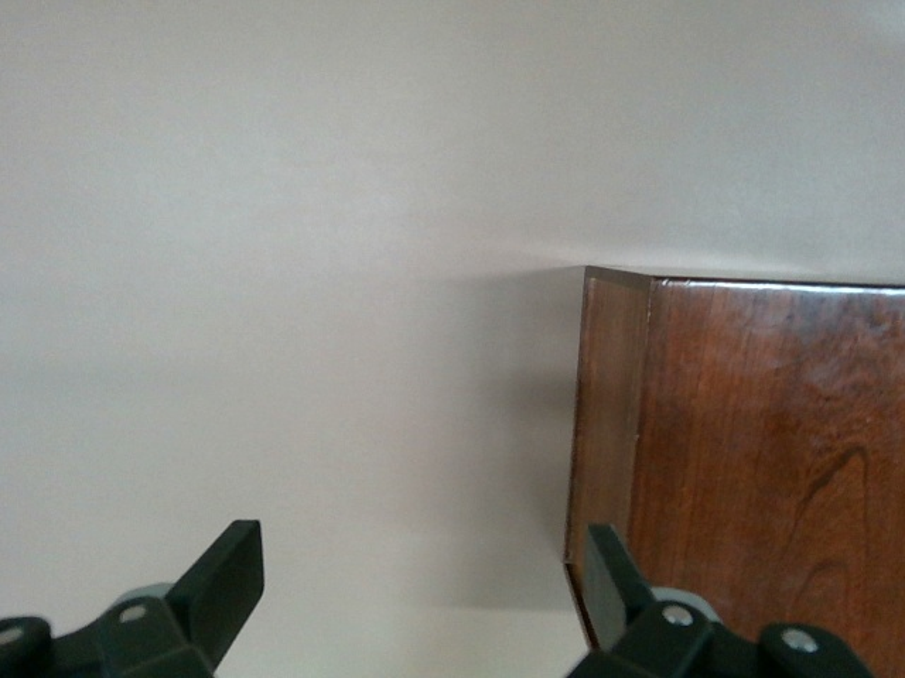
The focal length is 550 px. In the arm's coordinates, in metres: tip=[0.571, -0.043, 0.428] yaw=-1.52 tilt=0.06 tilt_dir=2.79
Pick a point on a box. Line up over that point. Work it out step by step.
Box: pixel (750, 466)
Spot straight below the gripper: (456, 346)
Gap right in the image ≈ 0.215 m
Gap up in the image ≈ -0.060 m
Image right, in the arm's axes = (cos(yaw), sin(yaw)) = (cos(-1.52), sin(-1.52)) = (0.051, -0.999)
Image up, in the arm's axes = (-sin(yaw), cos(yaw)) = (0.999, 0.051)
Move = gap right * image right + gap up * image up = 0.215 * (0.051, -0.999) + (-0.060) * (0.999, 0.051) = (-0.049, -0.218) m
Goal = tip + move = (0.571, -0.043) + (-0.049, -0.218) = (0.522, -0.261) m
Length of the move = sqrt((-0.049)^2 + (-0.218)^2) = 0.223 m
Already lined up (within 0.02 m)? 0.223 >= 0.02, so no
